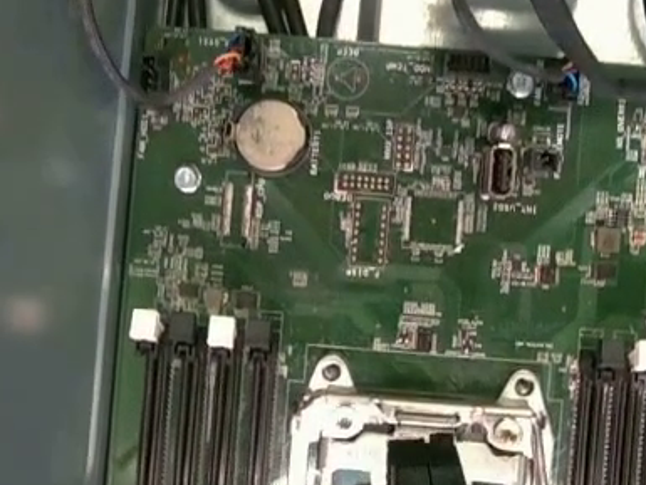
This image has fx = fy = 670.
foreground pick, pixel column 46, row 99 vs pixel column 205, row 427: pixel column 46, row 99
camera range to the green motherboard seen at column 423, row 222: 0.193 m
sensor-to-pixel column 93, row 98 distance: 0.174 m
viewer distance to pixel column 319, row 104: 0.194 m
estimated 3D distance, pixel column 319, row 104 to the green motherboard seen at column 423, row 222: 0.046 m
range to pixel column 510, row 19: 0.200 m
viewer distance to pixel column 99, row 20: 0.173 m
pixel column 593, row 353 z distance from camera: 0.185 m
